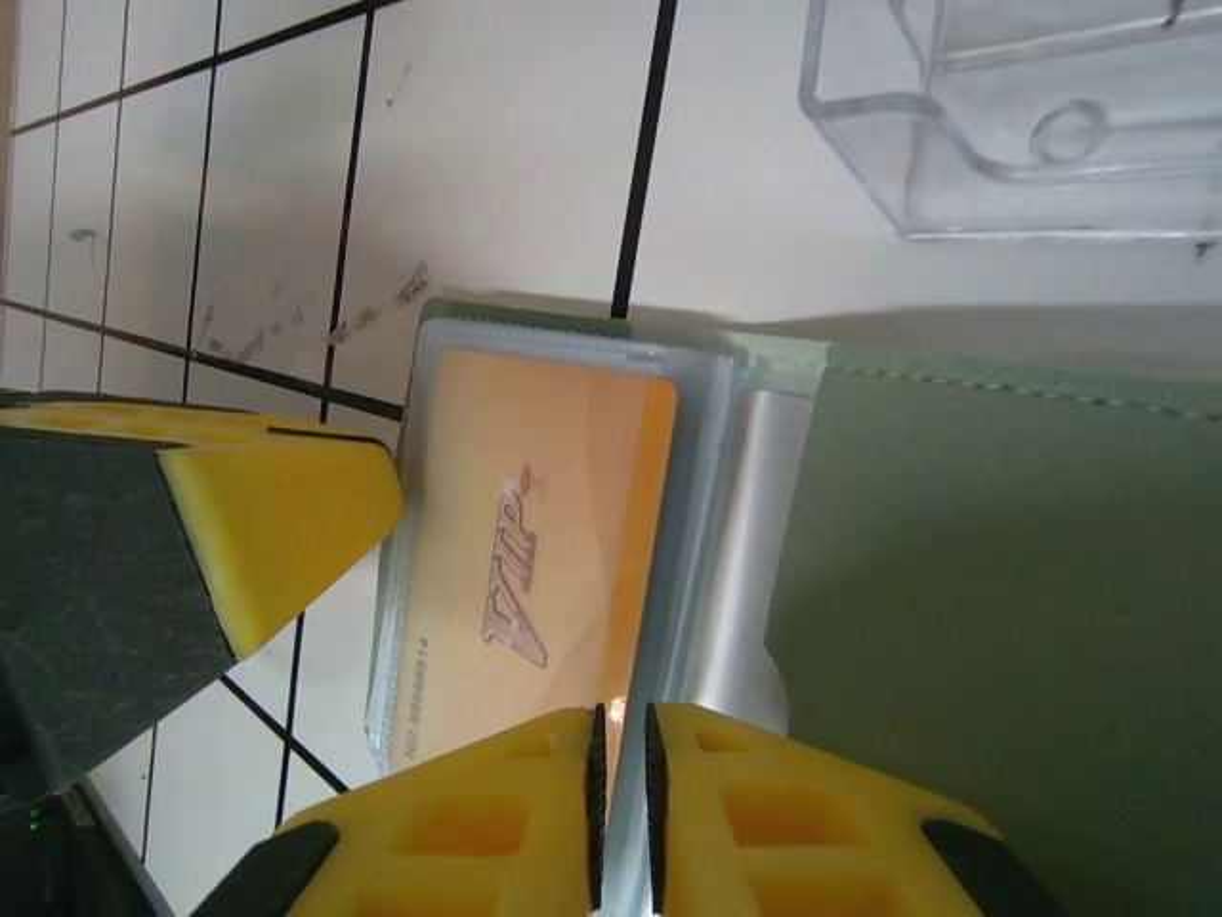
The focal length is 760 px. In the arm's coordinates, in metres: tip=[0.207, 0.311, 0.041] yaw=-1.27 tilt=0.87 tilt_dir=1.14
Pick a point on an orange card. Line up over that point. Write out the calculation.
Orange card: at (545, 554)
Where the gripper would land: (733, 708)
Error right in the picture ~ -0.030 m
Error up in the picture ~ 0.022 m
Picture right, in the arm's axes = (cos(yaw), sin(yaw)) = (cos(-1.27), sin(-1.27)) = (0.296, -0.955)
Picture up, in the arm's axes = (-sin(yaw), cos(yaw)) = (0.955, 0.296)
Move = error right * picture right + error up * picture up = -0.030 * (0.296, -0.955) + 0.022 * (0.955, 0.296) = (0.012, 0.035) m
Goal = tip + move = (0.207, 0.311) + (0.012, 0.035) = (0.219, 0.346) m
Length of the move = sqrt(0.012**2 + 0.035**2) = 0.037 m
Lined up before the move (within 0.02 m)? 0.037 >= 0.02, so no
